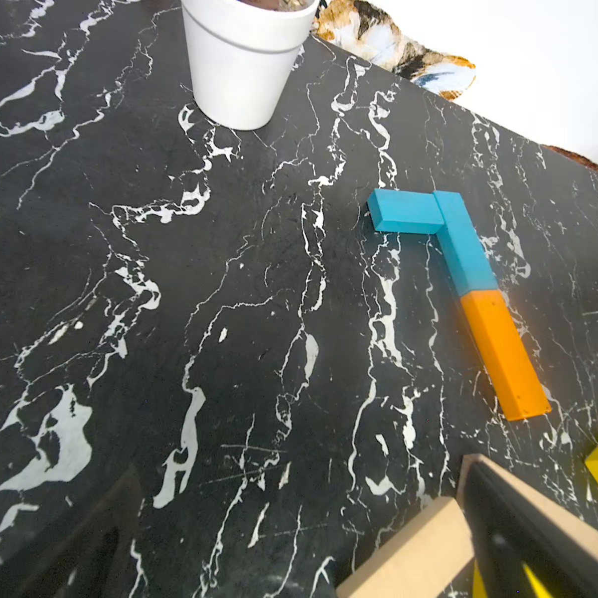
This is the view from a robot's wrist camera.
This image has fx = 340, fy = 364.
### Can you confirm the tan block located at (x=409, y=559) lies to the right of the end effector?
yes

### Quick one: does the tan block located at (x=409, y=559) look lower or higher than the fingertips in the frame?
lower

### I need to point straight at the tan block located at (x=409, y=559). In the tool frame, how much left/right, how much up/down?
5.1cm right, 9.2cm down

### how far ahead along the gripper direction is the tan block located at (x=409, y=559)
2.6cm

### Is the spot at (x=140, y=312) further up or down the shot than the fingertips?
up

